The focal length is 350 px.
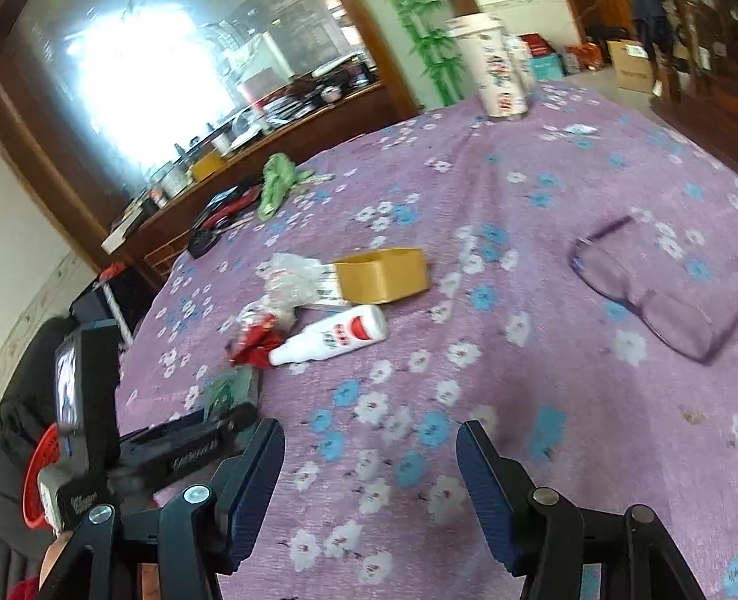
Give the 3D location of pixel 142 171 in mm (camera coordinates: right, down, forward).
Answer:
(-913, -547, 1143)

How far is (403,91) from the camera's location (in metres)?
0.765

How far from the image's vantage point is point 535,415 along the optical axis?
172mm

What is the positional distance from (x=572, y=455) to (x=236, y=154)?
1.020 meters

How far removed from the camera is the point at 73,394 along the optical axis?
0.433 feet

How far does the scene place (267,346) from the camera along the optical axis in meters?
0.291

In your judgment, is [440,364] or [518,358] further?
[440,364]

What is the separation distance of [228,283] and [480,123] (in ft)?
1.536

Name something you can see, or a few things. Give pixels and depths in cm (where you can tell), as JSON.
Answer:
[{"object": "tissue pack", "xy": [227, 391], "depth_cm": 27.5}, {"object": "red basket", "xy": [42, 471]}]

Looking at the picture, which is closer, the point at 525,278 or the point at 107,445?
the point at 107,445

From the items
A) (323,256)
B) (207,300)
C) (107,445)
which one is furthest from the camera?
(207,300)

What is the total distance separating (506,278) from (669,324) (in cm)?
12.8

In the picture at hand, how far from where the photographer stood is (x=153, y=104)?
952 mm

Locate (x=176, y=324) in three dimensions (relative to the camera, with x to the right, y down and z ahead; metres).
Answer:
(-0.293, 0.031, 0.479)

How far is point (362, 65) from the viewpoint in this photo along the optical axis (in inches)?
29.24

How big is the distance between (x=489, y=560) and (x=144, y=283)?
1.563m

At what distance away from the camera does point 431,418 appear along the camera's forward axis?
20.4cm

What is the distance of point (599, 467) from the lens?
0.133m
